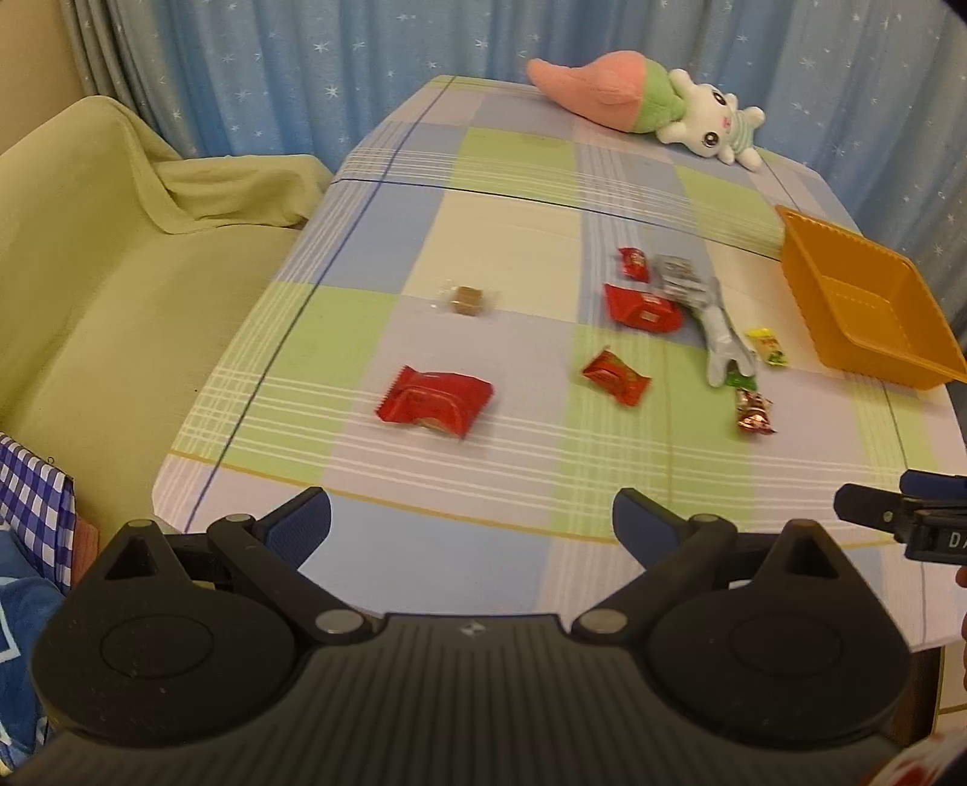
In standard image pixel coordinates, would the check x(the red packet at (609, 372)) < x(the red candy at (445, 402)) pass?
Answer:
No
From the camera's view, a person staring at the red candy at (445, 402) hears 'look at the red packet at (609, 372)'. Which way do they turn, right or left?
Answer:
Right
